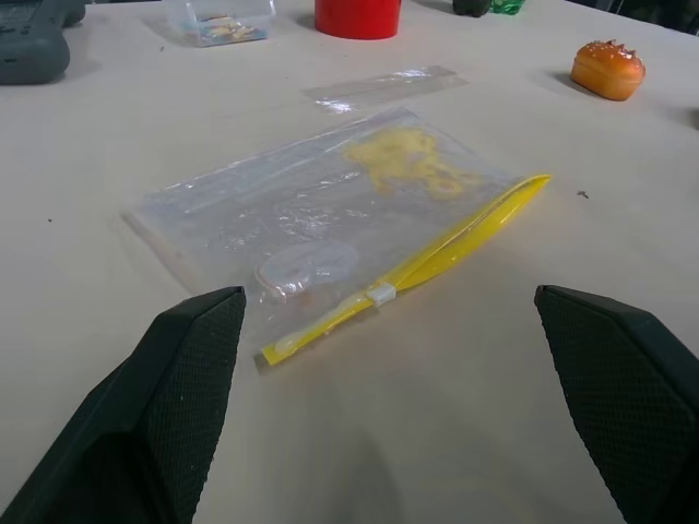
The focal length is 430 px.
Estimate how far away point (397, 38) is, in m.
0.537
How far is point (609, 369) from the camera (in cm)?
7.4
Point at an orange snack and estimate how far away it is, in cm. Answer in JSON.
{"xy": [609, 70], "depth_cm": 41.7}
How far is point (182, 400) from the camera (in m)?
0.067
